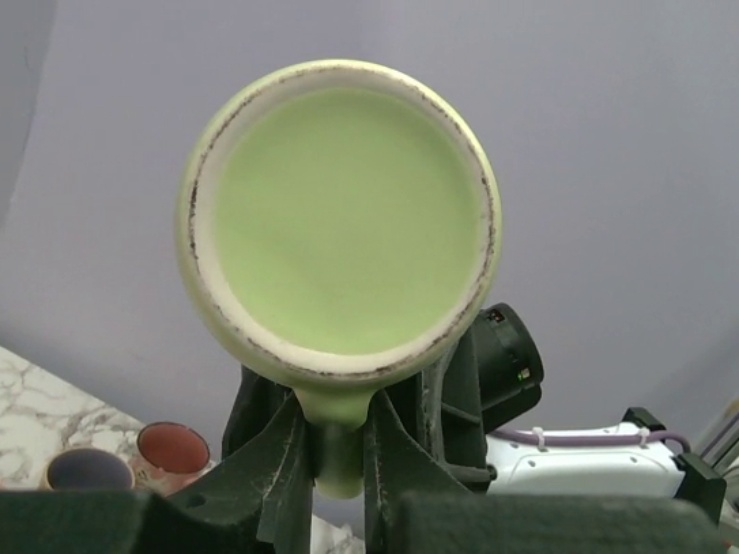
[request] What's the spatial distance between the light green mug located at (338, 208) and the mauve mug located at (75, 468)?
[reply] 59cm
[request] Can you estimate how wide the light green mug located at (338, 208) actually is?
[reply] Close to 6cm.
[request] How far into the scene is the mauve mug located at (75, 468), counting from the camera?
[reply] Depth: 57cm.
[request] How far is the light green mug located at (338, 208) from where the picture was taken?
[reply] That's 9cm.
